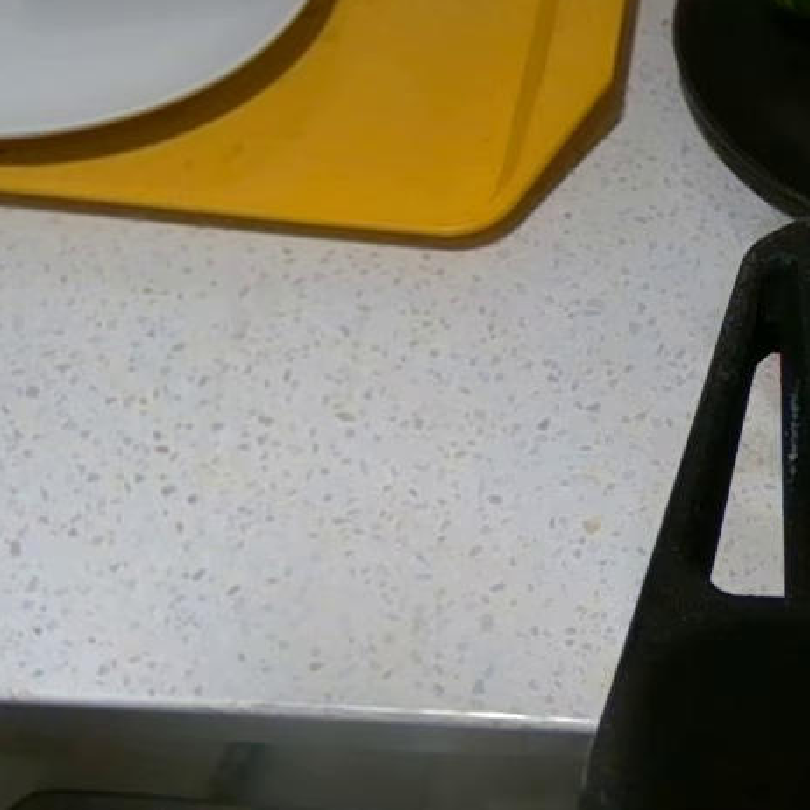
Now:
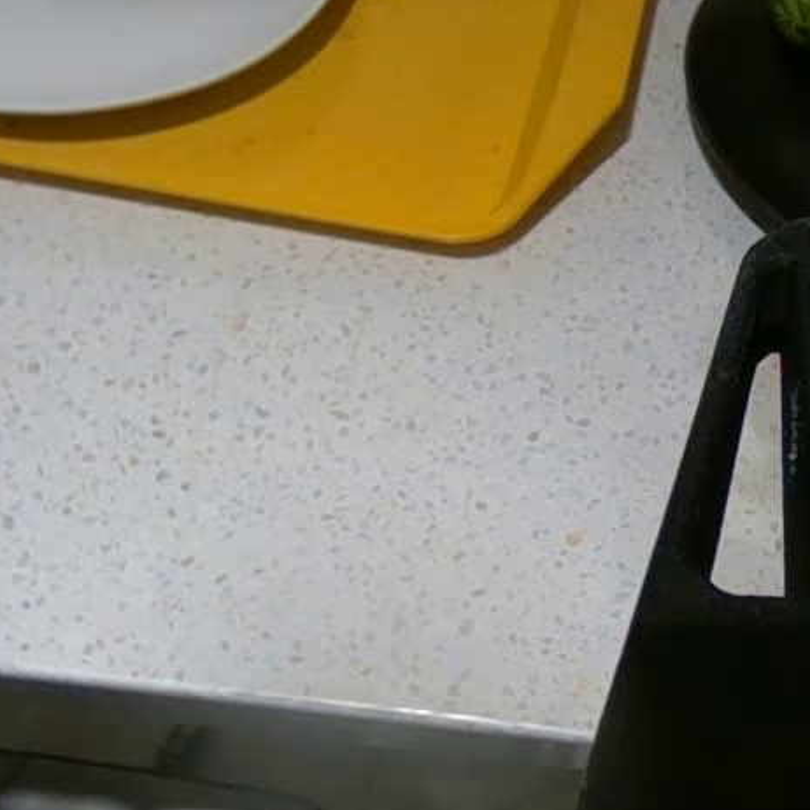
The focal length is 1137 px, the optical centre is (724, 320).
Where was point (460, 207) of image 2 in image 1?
[454, 200]
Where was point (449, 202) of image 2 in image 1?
[443, 195]
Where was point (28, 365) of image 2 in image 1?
[28, 389]
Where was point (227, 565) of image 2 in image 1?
[239, 576]
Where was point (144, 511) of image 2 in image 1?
[152, 527]
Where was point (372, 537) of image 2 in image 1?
[385, 538]
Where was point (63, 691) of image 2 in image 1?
[81, 715]
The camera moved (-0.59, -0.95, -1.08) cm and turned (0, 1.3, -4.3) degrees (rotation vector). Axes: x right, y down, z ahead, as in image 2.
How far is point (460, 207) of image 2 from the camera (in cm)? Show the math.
Match in image 1: (454, 200)
Lens distortion: small
With the camera's turn undone = (454, 200) rotated by (0, -1.3, 4.3) degrees = (436, 178)
Shift in y = 178 - 207 = -29 px
Pixels from centre = 178 - 320 = -142 px
Depth = (focal length * move down - pixels from centre * move ahead) / shift = (1137 * (-0.95) - (-142) * (-1.08)) / (-29) = (-1080.15 - 153.36) / (-29) = -1233.51 / (-29) = 42.5 cm
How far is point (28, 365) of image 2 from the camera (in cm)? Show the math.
Match in image 1: (28, 389)
Lens distortion: too large to triangulate
Depth: about 36.7 cm
